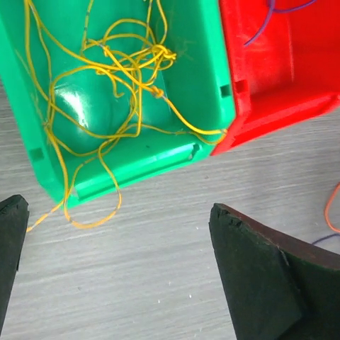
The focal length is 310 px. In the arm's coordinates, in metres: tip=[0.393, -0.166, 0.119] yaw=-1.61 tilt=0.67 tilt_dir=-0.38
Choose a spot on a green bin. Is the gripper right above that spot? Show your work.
Green bin: pixel (15, 78)
Where the gripper would land: (96, 176)
Error right in the picture ≈ -0.045 m
Error up in the picture ≈ 0.062 m
Picture right, in the arm's axes = (cos(yaw), sin(yaw)) = (cos(-1.61), sin(-1.61)) = (-0.039, -0.999)
Picture up, in the arm's axes = (-sin(yaw), cos(yaw)) = (0.999, -0.039)
Move = error right * picture right + error up * picture up = -0.045 * (-0.039, -0.999) + 0.062 * (0.999, -0.039) = (0.064, 0.043) m
Goal = tip + move = (0.393, -0.166) + (0.064, 0.043) = (0.457, -0.123) m
Length of the move = sqrt(0.064^2 + 0.043^2) = 0.077 m
Lined up (within 0.02 m)? 0.077 >= 0.02, so no
